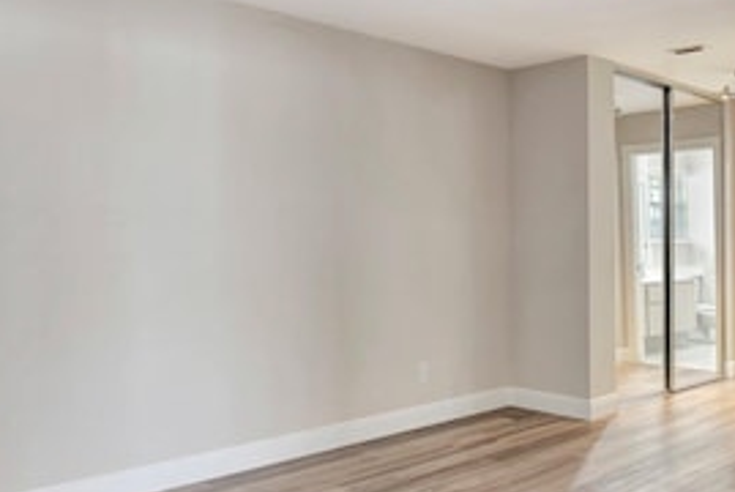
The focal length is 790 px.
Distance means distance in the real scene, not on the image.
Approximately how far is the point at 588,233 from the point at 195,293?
2.64 meters

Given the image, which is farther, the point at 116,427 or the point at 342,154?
the point at 342,154

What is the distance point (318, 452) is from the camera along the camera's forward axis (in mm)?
4549

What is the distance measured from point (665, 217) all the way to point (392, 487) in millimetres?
3323

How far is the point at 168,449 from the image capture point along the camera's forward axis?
400cm

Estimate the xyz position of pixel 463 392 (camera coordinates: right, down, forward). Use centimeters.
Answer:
(68, 101, 539)

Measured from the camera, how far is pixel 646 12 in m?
4.19

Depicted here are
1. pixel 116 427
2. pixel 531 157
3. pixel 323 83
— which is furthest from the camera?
pixel 531 157

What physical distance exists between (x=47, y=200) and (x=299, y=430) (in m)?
1.82

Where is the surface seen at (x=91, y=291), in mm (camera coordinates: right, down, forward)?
(-1232, 205, 3754)

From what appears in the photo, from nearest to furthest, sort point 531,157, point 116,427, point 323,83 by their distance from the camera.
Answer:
1. point 116,427
2. point 323,83
3. point 531,157

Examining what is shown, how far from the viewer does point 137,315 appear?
3.90 m

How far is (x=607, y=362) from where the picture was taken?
534 cm

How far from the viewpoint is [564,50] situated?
512 centimetres

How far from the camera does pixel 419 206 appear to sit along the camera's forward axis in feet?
16.8

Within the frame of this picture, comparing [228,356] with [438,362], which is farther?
[438,362]

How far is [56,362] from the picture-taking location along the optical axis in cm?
366

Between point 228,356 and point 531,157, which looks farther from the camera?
point 531,157

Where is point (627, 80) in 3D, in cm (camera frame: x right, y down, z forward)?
(199, -126, 580)

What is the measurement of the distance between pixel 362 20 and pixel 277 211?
119cm

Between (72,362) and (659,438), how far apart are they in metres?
3.27

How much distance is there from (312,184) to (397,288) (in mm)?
909

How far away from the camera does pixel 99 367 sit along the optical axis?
3.77m
